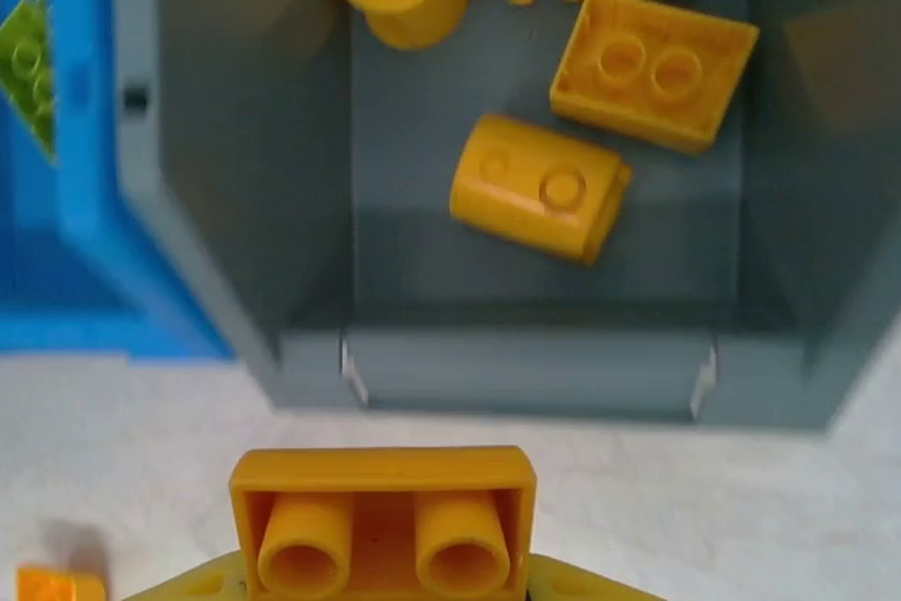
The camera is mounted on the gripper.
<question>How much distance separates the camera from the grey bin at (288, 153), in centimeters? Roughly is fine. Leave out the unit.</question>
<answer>18</answer>
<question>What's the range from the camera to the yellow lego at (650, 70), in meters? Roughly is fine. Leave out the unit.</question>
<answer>0.18</answer>
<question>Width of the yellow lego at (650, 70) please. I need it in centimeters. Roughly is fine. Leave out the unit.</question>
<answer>5</answer>
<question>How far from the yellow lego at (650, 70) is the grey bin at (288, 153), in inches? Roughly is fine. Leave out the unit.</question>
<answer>4</answer>
